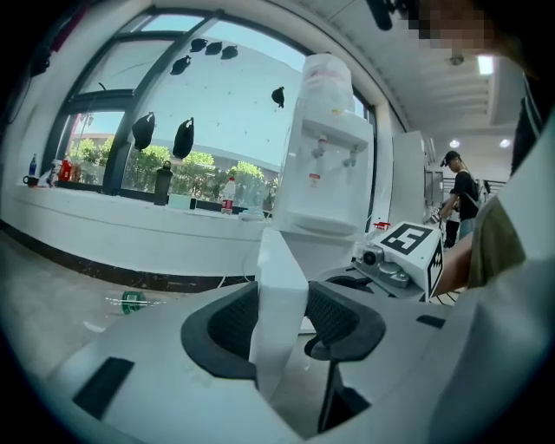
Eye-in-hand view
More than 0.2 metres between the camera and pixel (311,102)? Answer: yes
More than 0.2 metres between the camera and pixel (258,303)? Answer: no
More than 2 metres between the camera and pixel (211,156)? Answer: no
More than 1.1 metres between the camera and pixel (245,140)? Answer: no
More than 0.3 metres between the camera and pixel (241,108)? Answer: yes
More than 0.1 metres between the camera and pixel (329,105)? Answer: yes
